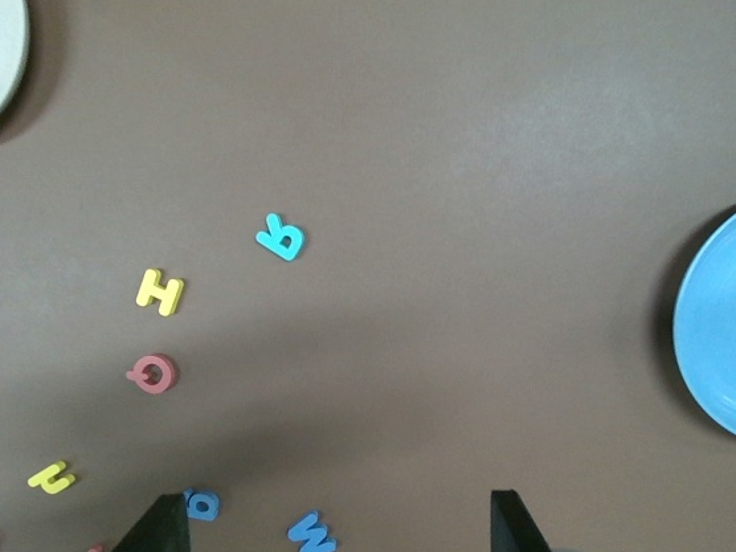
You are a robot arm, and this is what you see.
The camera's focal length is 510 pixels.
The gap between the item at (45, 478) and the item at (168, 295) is 164mm.
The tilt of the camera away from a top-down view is 7°.
